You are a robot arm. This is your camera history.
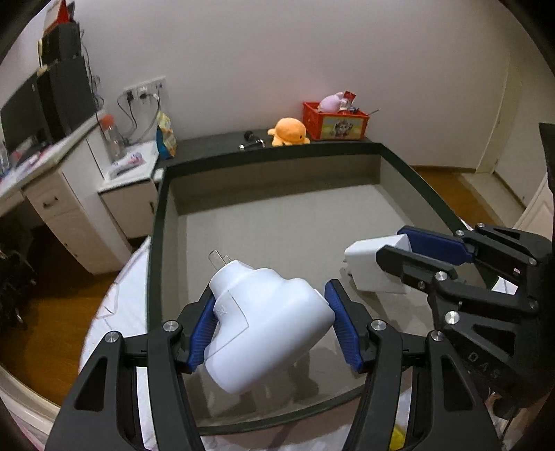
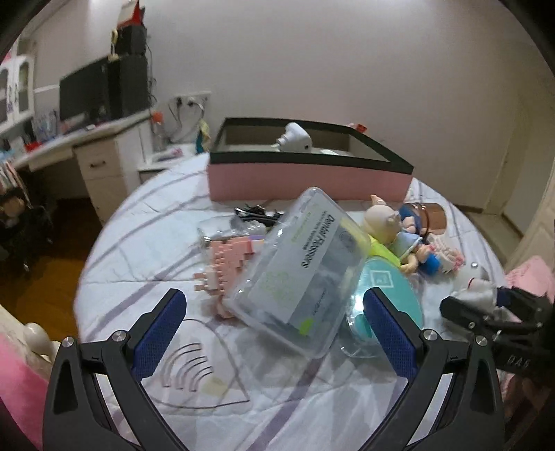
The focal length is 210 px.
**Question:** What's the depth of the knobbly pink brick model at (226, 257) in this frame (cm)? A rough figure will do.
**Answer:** About 14 centimetres

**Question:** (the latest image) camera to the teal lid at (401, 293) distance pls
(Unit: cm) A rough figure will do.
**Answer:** About 12 centimetres

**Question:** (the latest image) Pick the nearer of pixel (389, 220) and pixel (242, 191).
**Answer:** Pixel (389, 220)

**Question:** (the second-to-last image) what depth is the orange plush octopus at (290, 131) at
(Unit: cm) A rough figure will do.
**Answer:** About 90 centimetres

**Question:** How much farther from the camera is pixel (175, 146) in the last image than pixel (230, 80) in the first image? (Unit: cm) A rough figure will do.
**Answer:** 32 centimetres

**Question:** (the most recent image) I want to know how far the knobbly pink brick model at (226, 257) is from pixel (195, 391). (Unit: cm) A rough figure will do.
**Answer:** About 9 centimetres

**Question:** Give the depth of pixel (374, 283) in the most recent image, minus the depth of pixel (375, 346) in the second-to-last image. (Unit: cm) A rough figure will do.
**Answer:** 6 centimetres

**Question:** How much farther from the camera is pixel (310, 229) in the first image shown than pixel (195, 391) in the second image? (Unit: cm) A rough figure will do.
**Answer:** 13 centimetres

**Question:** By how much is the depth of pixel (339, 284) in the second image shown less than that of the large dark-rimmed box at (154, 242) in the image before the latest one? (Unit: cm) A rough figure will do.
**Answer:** 3 centimetres

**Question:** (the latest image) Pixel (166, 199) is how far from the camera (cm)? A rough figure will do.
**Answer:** About 24 centimetres

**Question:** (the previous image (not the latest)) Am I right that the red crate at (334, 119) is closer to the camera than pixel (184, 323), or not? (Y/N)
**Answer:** N

